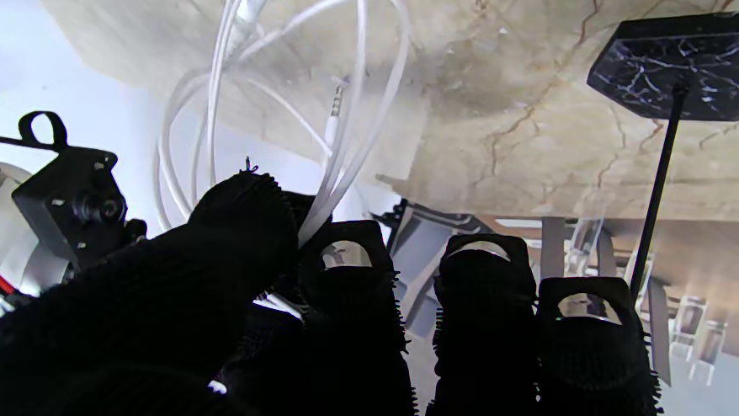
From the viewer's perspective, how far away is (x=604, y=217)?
0.595 meters

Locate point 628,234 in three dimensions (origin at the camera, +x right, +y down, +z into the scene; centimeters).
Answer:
(34.2, 3.5, 59.8)

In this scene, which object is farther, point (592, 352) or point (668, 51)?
point (668, 51)

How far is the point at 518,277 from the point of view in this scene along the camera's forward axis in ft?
0.317

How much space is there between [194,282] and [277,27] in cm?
34.8

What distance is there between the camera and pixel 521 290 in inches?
3.75

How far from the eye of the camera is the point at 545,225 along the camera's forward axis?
2.460ft

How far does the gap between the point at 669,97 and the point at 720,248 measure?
0.327 m

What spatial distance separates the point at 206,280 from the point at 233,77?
0.517 metres

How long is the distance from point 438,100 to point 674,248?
0.349 m

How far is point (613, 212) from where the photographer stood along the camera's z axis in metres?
0.557

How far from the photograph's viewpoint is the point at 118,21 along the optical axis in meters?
0.485

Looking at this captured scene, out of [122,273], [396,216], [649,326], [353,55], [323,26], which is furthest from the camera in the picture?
[396,216]

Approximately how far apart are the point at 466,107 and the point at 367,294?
337 millimetres

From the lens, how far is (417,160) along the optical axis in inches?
25.10

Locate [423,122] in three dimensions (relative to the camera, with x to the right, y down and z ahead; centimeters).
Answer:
(5.7, -8.9, 48.0)

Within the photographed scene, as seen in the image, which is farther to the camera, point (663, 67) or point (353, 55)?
point (353, 55)

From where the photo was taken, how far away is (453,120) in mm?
446

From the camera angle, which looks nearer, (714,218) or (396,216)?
(714,218)

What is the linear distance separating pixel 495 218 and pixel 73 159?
0.726 metres

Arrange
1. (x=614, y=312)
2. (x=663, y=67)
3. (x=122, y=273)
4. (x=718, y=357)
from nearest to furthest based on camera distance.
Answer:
(x=122, y=273) → (x=614, y=312) → (x=663, y=67) → (x=718, y=357)

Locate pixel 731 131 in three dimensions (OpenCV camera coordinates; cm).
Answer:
(23.7, -5.0, 29.4)

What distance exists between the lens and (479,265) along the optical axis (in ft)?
0.320
